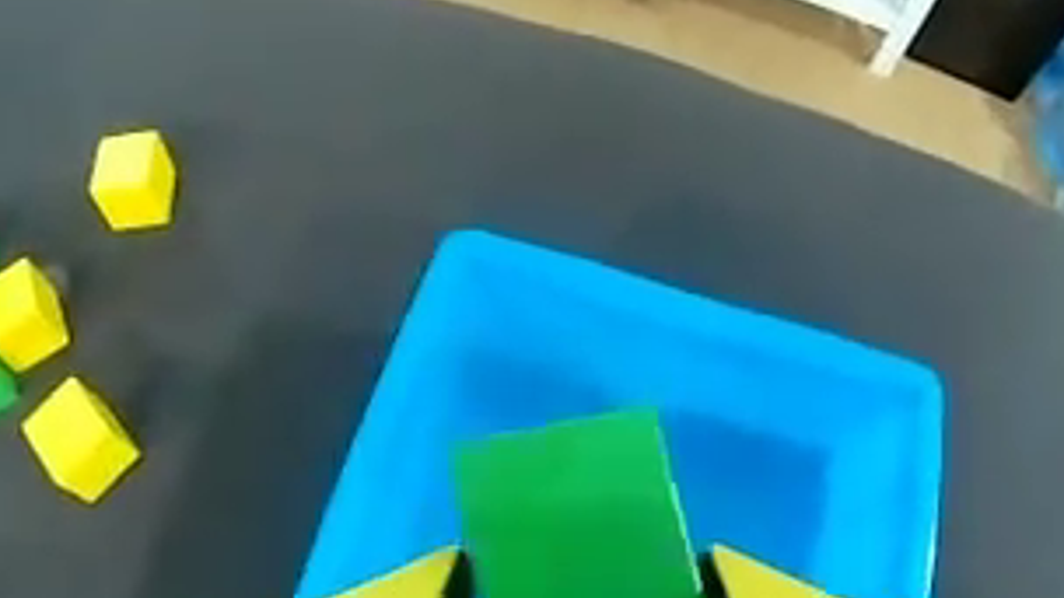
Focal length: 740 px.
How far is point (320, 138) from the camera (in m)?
0.321
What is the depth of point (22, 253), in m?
0.267
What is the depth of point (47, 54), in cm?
32.3
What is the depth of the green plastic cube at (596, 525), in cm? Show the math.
Actual span ≈ 3.5 cm
Opposite edges: (468, 556), (679, 506)
Apparent span = √((679 − 468)² + (556 − 506)²) = 217 px
Depth = focal length × actual span ÷ apparent span = 740 × 3.5 ÷ 217 = 11.9 cm
